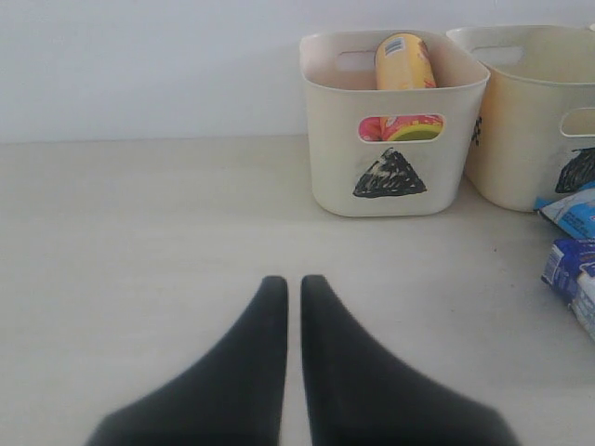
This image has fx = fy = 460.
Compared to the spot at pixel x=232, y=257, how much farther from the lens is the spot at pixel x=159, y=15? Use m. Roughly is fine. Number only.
0.15
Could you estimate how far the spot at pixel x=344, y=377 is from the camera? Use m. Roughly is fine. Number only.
0.07
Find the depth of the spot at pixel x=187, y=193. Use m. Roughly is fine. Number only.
0.56
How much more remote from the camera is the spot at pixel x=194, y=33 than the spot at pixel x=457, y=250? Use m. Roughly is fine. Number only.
0.16
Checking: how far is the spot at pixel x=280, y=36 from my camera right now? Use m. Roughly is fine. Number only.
0.62
